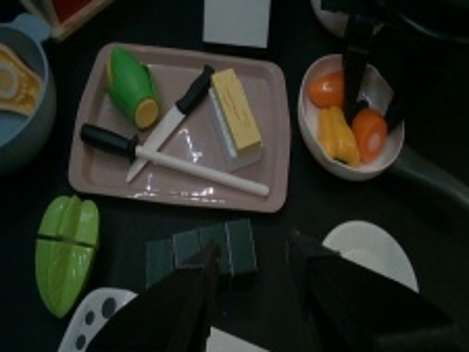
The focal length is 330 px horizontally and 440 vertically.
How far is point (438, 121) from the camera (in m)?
0.372
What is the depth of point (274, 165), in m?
0.333
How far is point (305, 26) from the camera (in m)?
0.405
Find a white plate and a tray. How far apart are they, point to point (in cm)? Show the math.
White plate: pixel (365, 244), depth ≈ 31.2 cm
Tray: pixel (92, 171), depth ≈ 31.7 cm
Difference across the image ≈ 26.9 cm
Depth difference = 31.7 - 31.2 = 0.5 cm
Straight-line distance = √(difference across the image² + depth difference²) = √(26.9² + 0.5²) = 26.9 cm
